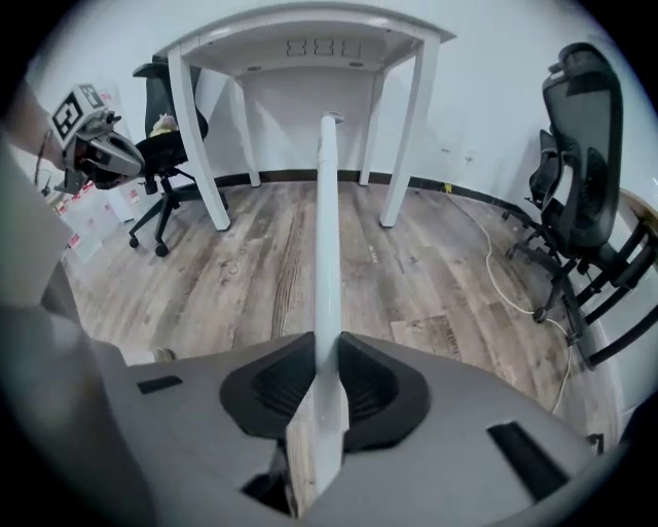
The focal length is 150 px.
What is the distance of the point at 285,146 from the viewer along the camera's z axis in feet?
2.702

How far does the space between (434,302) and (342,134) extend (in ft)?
3.296

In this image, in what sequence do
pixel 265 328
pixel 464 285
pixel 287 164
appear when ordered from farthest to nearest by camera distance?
pixel 287 164 → pixel 464 285 → pixel 265 328

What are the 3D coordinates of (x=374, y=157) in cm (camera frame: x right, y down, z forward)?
(29.3, -69.1, 90.6)

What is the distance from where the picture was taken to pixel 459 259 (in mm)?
539

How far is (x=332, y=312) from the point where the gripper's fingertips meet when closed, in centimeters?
1.9

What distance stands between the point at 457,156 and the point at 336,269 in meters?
1.437

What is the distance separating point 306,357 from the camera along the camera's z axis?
3.68 inches

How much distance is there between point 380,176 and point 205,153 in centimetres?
102.6

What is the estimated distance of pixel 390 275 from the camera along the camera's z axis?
0.481 meters

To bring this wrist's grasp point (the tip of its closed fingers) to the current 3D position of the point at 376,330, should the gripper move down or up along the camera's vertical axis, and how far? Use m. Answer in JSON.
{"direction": "down", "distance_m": 0.120}

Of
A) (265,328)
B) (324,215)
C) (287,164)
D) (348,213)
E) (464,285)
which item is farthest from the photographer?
(287,164)

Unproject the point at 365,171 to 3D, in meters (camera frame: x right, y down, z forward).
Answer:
(0.225, -0.586, 0.915)

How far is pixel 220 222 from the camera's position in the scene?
58.1cm

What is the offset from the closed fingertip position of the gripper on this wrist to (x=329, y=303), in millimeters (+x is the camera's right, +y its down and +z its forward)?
(6, -23, 3)

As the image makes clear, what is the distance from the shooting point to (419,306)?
40.7 centimetres

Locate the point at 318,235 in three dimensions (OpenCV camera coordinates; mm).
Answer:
(-10, -21, 122)

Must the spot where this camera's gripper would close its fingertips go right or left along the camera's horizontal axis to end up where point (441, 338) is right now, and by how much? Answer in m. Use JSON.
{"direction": "right", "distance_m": 0.304}

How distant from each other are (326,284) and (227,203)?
3.165 feet

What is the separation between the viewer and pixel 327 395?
0.336ft

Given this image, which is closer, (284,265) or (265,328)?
(265,328)

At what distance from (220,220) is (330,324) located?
702 millimetres

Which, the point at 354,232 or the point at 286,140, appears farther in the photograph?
the point at 286,140

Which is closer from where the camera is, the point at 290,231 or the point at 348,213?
the point at 290,231

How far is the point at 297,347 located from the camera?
0.086 metres

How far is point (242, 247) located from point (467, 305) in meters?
0.816

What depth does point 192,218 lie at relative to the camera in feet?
2.211
